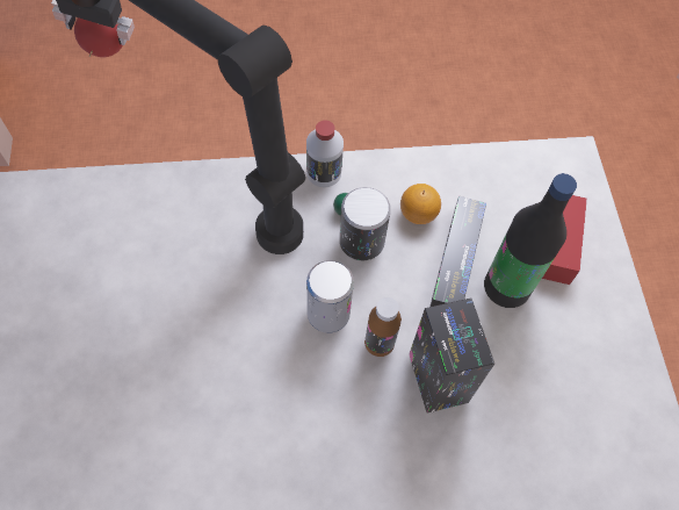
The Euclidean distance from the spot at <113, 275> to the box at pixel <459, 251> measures 540 millimetres.
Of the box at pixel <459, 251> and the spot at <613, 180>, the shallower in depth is the box at pixel <459, 251>.
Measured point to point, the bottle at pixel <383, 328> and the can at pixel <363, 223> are 164 millimetres apart.
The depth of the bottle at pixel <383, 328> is 1009 millimetres.
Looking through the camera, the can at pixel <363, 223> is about 1078 millimetres away.
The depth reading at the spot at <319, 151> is 1153 millimetres.
